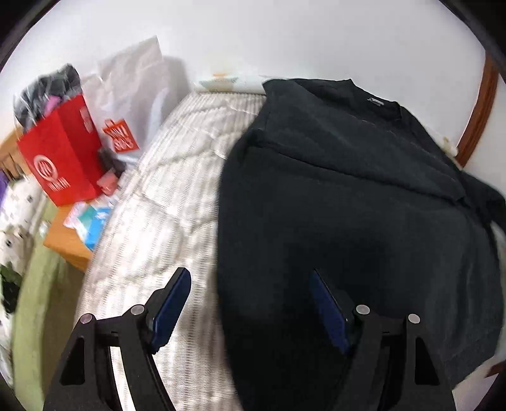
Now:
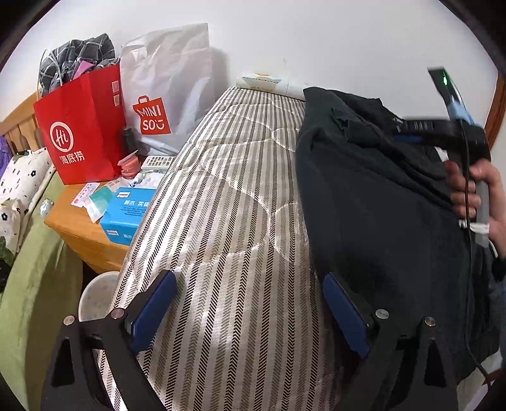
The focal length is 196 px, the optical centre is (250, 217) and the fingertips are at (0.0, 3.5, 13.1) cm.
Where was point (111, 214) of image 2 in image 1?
[92, 235]
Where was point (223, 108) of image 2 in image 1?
[173, 122]
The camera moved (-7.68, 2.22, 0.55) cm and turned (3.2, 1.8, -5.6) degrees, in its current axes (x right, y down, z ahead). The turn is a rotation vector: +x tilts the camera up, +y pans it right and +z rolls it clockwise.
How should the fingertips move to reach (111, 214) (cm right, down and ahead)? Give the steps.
Same point in image 1: (92, 235)
Lens distortion: too large to triangulate
Depth ~ 25.5 cm
Right of the camera ~ -22.1 cm
Down from the camera ~ -0.5 cm
Offset = (right, down, depth) - fingertips = (-22.1, -0.5, 25.5) - (0.0, 3.5, 13.1) = (-22.1, -4.0, 12.4) cm
Between the fingers? no
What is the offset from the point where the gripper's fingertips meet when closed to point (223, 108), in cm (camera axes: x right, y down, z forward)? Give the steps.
Same point in image 1: (173, 122)
Lens distortion: too large to triangulate
Depth ~ 28.6 cm
Right of the camera ~ -4.4 cm
Down from the camera ~ -18.1 cm
Offset = (right, down, depth) - fingertips = (-4.4, -18.1, 28.6) - (0.0, 3.5, 13.1) = (-4.4, -21.6, 15.5) cm
Between the fingers? no
